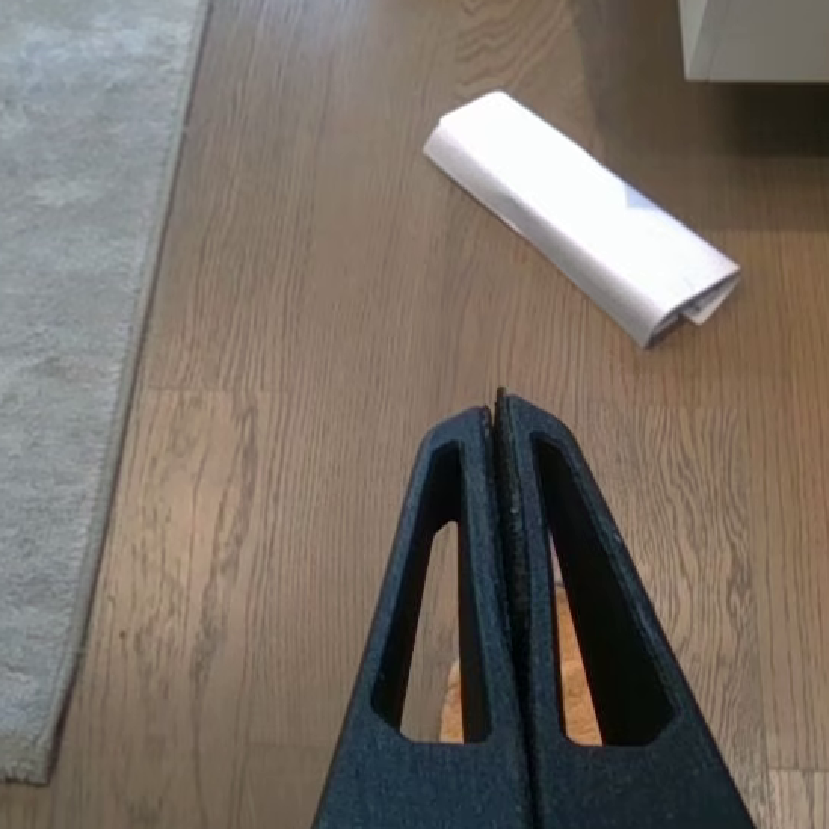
<question>I'm wondering whether the paper is less wide than 6.1 centimetres.
A) No
B) Yes</question>
<answer>A)</answer>
<question>Actual length of the paper, please.
A) 14.3 centimetres
B) 31.1 centimetres
C) 6.5 centimetres</question>
<answer>B)</answer>
